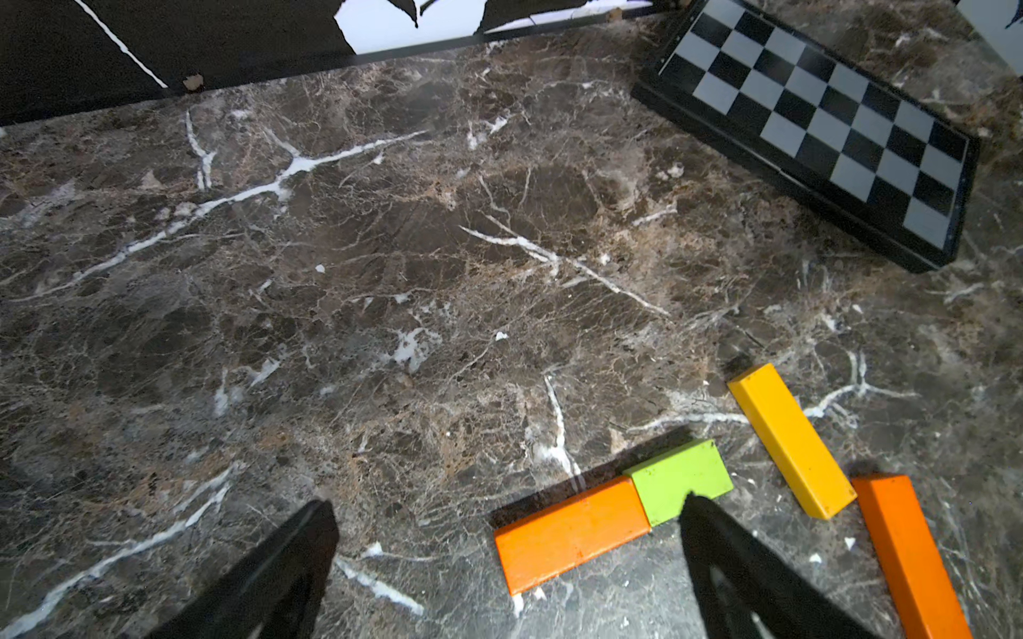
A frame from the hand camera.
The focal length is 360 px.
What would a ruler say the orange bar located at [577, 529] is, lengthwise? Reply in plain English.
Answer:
The longest visible dimension of the orange bar located at [577, 529] is 3.5 inches.
